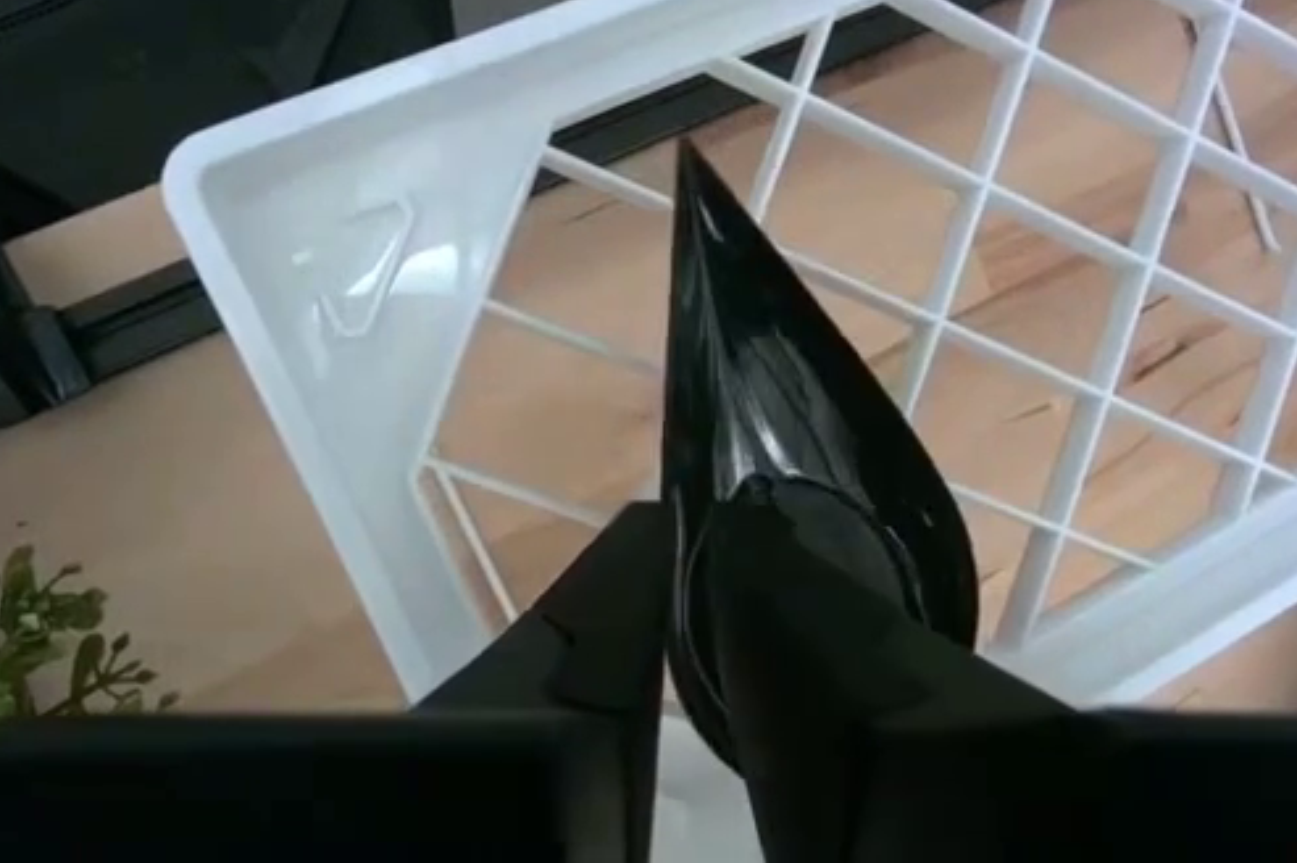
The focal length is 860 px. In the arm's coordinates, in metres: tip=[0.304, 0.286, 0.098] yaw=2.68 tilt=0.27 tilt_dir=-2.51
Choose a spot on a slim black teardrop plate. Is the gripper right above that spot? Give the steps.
Slim black teardrop plate: at (753, 403)
Spot straight below the gripper: (580, 403)
Gap right in the picture ≈ 0.009 m
Gap up in the picture ≈ 0.018 m
Picture right, in the arm's axes = (cos(yaw), sin(yaw)) = (cos(2.68), sin(2.68)) = (-0.895, 0.445)
Picture up, in the arm's axes = (-sin(yaw), cos(yaw)) = (-0.445, -0.895)
Move = gap right × picture right + gap up × picture up = 0.009 × (-0.895, 0.445) + 0.018 × (-0.445, -0.895) = (-0.016, -0.012) m
New position = tip + move = (0.304, 0.286) + (-0.016, -0.012) = (0.288, 0.274) m
Distance to move = √((-0.016)² + (-0.012)²) = 0.02000 m
Lined up (within 0.02 m)? 0.02000 ≥ 0.02, so no
